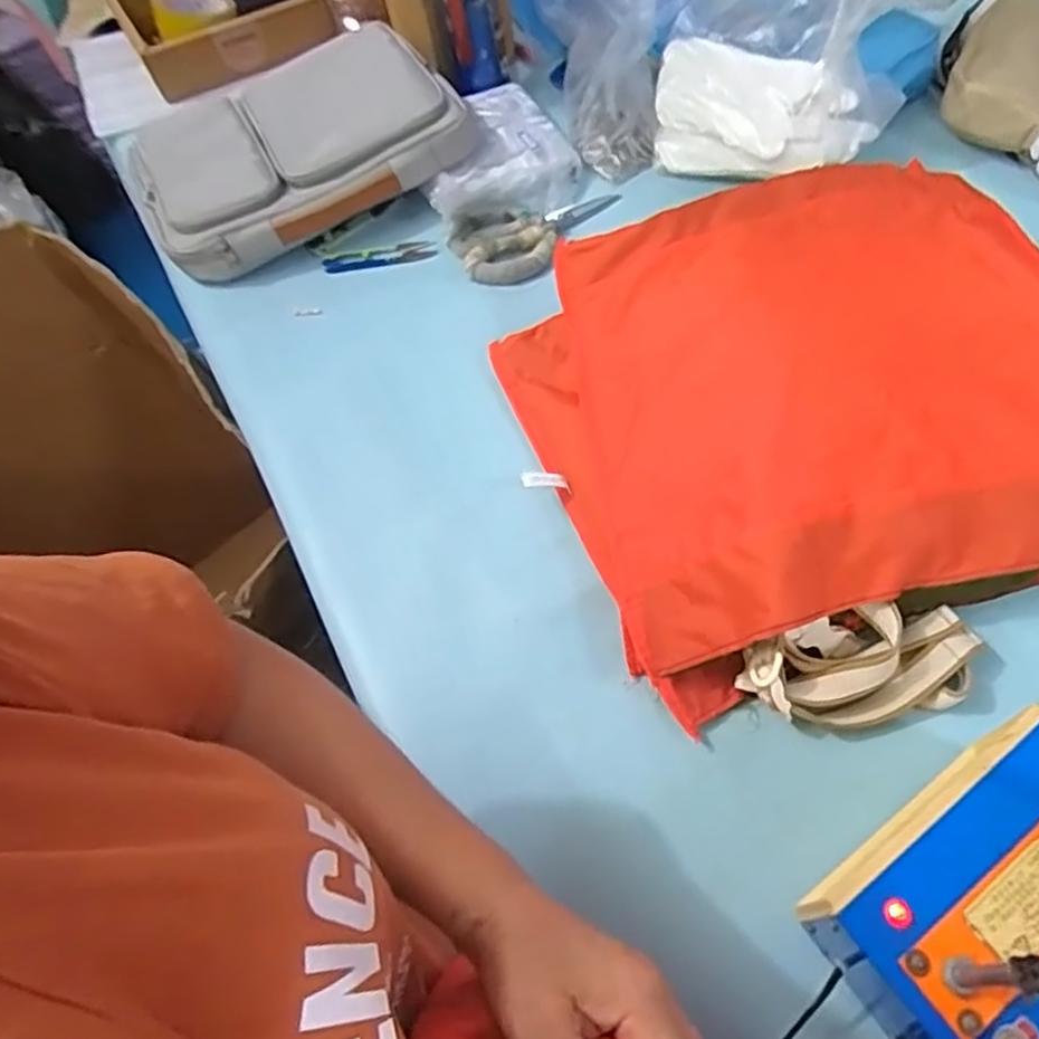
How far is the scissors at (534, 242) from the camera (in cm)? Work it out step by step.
Edge pixels: (454, 231), (618, 200)
True size across the view ≈ 17.7 cm
Size in the image = √((618 − 454)² + (231 − 200)²) = 167 px
Focal length ≈ 760 px
Depth = focal length × true size / size in the image = 760 × 17.7 / 167 = 80.6 cm
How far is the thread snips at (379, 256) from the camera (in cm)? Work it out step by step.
Edge pixels: (322, 266), (435, 248)
True size across the view ≈ 12.1 cm
Size in the image = √((435 − 322)² + (266 − 248)²) = 114 px
Depth = focal length × true size / size in the image = 760 × 12.1 / 114 = 80.7 cm
